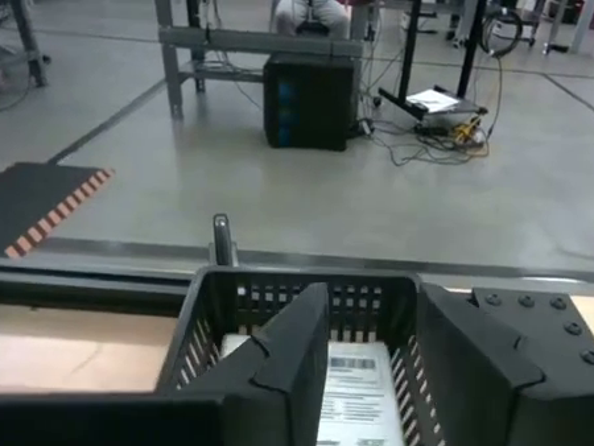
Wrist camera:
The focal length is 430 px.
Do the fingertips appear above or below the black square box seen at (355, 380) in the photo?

The fingertips appear above the black square box seen at (355, 380) in the photo.

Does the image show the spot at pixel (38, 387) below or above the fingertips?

The spot at pixel (38, 387) appears below the fingertips in the image.

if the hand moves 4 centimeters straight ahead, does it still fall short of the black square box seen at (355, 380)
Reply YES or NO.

YES

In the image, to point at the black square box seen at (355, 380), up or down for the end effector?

Per the wrist feed, pointing the jaws at the black square box seen at (355, 380) needs a move down.

